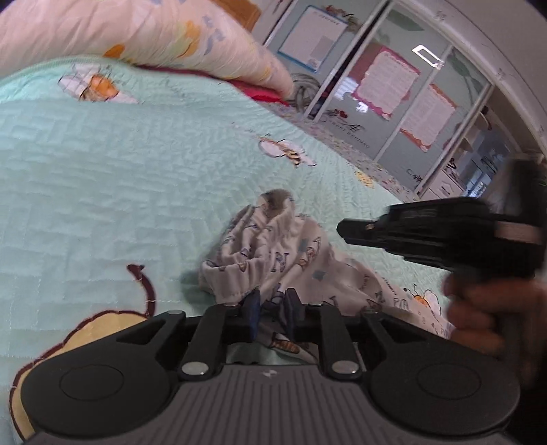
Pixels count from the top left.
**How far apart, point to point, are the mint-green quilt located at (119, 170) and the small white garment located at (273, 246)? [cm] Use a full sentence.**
The vector from the mint-green quilt located at (119, 170) to the small white garment located at (273, 246) has a length of 14 cm.

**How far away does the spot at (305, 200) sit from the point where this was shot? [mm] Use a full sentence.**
The spot at (305, 200) lies at roughly 337 mm from the camera.

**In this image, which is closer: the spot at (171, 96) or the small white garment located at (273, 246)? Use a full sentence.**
Measured from the camera, the closer of the spot at (171, 96) and the small white garment located at (273, 246) is the small white garment located at (273, 246).

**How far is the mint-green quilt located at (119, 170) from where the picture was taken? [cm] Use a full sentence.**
Along the camera's viewing axis, the mint-green quilt located at (119, 170) is 18 cm out.

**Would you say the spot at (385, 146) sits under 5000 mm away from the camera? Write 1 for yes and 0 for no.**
1

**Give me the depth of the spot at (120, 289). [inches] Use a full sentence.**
From the viewpoint of this photo, the spot at (120, 289) is 5 in away.

